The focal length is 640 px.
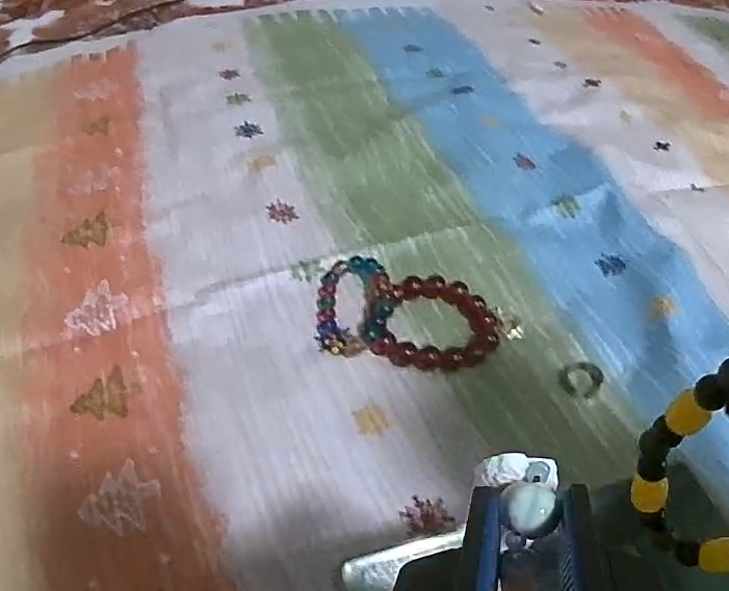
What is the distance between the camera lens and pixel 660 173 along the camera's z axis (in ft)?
1.59

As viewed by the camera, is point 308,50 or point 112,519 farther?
point 308,50

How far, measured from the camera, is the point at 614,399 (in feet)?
1.07

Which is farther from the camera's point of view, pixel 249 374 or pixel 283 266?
pixel 283 266

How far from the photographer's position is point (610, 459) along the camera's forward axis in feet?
0.98

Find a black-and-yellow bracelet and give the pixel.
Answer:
(661, 489)

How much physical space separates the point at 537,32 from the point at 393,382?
534mm

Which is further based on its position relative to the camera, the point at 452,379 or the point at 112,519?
the point at 452,379

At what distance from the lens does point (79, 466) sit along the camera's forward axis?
28.8 cm

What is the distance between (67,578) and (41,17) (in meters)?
0.71

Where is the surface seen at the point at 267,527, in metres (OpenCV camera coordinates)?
(-0.046, 0.100, 0.268)

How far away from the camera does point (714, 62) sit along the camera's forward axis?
698 millimetres

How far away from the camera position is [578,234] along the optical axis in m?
0.43

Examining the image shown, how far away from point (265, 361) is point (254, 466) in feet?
0.21

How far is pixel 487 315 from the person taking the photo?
0.37 metres

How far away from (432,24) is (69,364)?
0.54 meters

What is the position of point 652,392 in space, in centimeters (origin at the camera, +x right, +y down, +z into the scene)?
(15.8, 5.3, 32.4)

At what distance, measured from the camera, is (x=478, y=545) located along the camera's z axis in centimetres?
9.5
